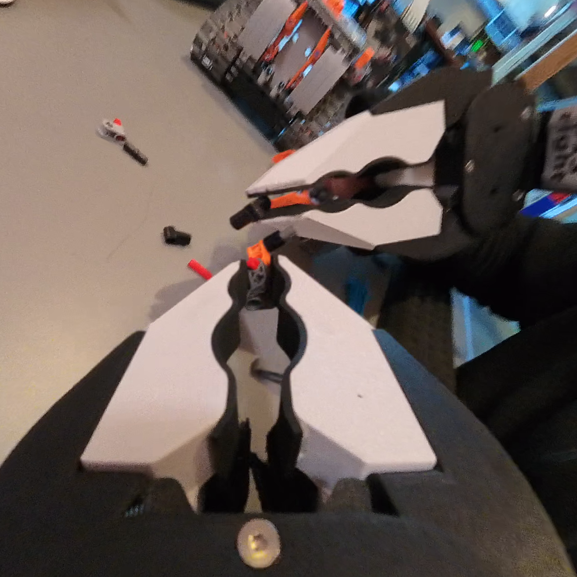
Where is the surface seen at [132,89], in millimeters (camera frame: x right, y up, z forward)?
(-118, 146, 254)

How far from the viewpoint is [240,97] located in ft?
1.156

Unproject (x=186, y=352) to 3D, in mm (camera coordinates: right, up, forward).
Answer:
(-26, -16, 85)

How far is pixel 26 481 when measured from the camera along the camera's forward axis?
2.20 inches

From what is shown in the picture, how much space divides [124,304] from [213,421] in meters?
0.117

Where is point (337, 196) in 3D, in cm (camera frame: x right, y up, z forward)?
(3.0, 6.4, 25.1)

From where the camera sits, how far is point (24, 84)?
18.5cm

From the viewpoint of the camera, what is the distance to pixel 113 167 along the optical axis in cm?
20.3

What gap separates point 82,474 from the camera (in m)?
0.058

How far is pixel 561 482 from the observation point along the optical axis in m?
0.242

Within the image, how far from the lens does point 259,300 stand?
0.146 m

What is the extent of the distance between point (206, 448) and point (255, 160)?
0.309 meters

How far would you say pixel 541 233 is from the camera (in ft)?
1.278

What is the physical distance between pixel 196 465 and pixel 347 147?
0.143 m

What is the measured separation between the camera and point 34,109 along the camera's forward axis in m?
0.182

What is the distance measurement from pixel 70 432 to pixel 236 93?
0.364 m
